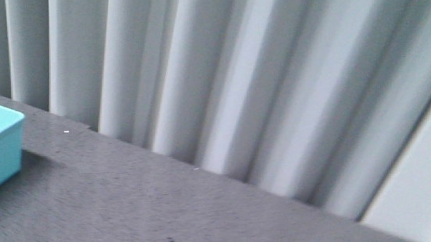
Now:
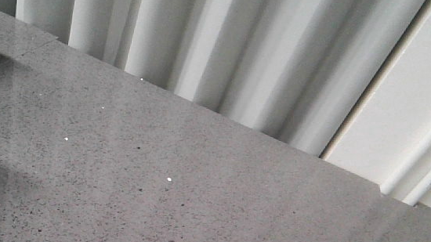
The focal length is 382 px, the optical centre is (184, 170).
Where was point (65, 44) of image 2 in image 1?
[96, 132]
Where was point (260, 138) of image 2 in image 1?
[294, 206]
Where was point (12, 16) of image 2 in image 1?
[46, 111]
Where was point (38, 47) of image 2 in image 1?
[71, 140]
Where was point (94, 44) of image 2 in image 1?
[123, 128]
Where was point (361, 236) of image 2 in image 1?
out of view
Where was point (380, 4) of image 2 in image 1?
[402, 69]
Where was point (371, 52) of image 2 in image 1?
[399, 117]
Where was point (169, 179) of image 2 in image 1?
out of view
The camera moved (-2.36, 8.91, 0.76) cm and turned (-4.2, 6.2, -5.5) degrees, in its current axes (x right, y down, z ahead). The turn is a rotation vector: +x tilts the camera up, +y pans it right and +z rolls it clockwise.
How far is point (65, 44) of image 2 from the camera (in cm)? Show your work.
Match in image 1: (96, 132)
Lens distortion: small
Corrected for the turn = (96, 132) rotated by (4.2, -6.2, 5.5) degrees = (56, 91)
Disparity in y = 91 − 44 = 47 px
Pixels from centre = 91 − 170 = -79 px
Depth = (focal length × move down − pixels from centre × move ahead) ÷ disparity = (382 × 8.91 − (-79) × 0.76) ÷ 47 = (3403.62 − (-60.04)) ÷ 47 = 3463.66 ÷ 47 = 73.7 cm
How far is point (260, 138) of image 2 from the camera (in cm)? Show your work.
Match in image 1: (294, 206)
Lens distortion: small
Corrected for the turn = (294, 206) rotated by (4.2, -6.2, 5.5) degrees = (248, 185)
Disparity in y = 185 − 138 = 47 px
Pixels from centre = 185 − 170 = 15 px
Depth = (focal length × move down − pixels from centre × move ahead) ÷ disparity = (382 × 8.91 − 15 × 0.76) ÷ 47 = (3403.62 − 11.4) ÷ 47 = 3392.22 ÷ 47 = 72.2 cm
